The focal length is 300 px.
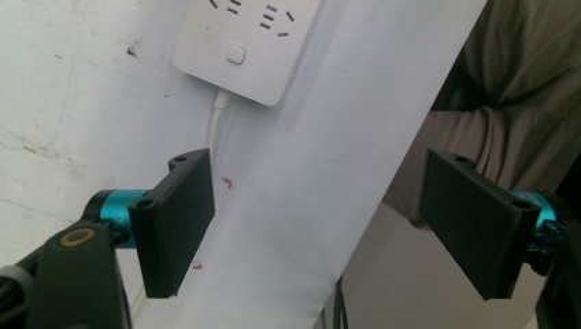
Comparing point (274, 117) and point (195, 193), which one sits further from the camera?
point (274, 117)

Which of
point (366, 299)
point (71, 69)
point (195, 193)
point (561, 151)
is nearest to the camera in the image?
point (195, 193)

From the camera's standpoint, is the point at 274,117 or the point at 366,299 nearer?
the point at 274,117

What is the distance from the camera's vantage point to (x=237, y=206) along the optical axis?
282mm

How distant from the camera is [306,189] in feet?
0.927

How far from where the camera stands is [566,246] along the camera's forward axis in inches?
2.56

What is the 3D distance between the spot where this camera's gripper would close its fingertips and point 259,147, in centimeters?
16.2

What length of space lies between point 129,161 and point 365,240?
992 mm

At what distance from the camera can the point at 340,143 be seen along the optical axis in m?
0.272

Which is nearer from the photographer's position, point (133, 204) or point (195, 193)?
point (133, 204)

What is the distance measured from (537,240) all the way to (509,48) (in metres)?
0.440

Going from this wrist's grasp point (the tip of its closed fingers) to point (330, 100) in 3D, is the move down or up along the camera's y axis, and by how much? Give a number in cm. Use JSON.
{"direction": "up", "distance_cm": 6.2}

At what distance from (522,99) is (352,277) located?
0.909 metres

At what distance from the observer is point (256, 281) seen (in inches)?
12.04

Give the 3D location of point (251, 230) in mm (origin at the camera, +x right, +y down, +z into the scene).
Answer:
(-37, 66, 290)

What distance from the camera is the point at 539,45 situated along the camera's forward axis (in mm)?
381

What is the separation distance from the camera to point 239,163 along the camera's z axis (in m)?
0.272

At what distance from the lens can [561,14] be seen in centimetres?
36.2

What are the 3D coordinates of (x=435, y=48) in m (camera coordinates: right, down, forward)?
(0.127, -0.100, 0.256)

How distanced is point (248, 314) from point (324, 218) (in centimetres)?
13.5

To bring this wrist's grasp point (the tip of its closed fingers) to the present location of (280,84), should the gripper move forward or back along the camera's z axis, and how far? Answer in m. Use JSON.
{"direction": "forward", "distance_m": 0.115}

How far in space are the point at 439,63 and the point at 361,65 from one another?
70mm

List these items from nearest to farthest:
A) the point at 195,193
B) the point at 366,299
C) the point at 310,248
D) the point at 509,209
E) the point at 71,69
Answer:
the point at 509,209 → the point at 195,193 → the point at 71,69 → the point at 310,248 → the point at 366,299

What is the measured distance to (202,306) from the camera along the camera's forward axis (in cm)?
31.0

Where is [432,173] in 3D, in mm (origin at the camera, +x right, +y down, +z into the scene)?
(53, 4, 109)

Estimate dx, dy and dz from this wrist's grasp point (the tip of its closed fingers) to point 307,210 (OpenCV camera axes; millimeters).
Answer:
(7, 39, 175)

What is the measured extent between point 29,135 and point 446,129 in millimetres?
486
